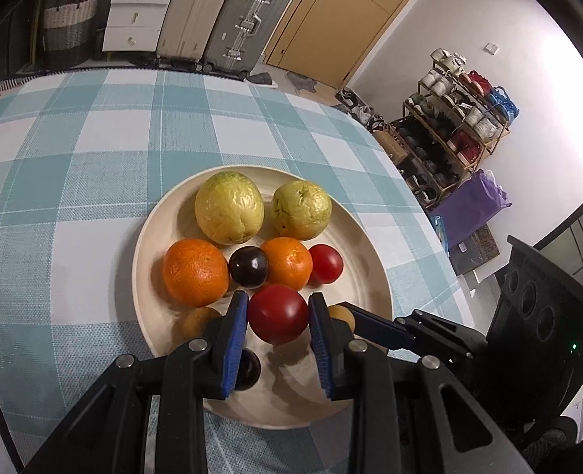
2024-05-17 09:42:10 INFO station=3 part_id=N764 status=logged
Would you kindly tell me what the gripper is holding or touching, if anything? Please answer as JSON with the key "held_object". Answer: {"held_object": "round, shiny red fruit, like a tomato"}
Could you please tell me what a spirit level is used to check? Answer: Whether a surface is level or plumb
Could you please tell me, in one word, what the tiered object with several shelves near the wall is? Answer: Rack
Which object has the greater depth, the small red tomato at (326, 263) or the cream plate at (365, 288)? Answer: cream plate
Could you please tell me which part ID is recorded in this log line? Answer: The recorded part ID is N764.
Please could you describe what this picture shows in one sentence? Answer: A black robot gripper holds a round red fruit over a pale bowl of mixed round fruits on a table with a striped blue and white cloth, with a shoe rack in the background.
